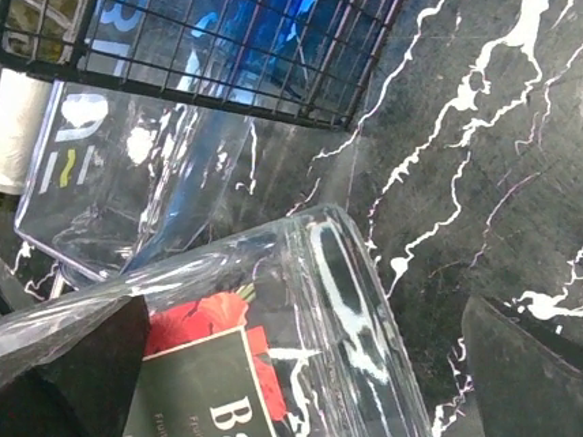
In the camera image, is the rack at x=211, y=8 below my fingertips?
No.
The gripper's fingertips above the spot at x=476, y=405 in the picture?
Yes.
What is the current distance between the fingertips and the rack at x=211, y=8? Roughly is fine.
4 inches.
